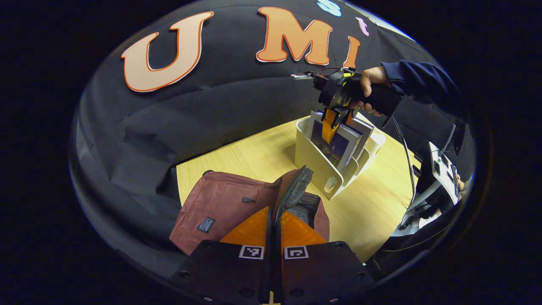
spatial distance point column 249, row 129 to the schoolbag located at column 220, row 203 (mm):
416
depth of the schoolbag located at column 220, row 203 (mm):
321
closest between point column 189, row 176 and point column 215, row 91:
point column 215, row 91
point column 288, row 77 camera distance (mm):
478
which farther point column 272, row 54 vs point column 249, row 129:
point column 249, row 129
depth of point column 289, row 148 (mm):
606
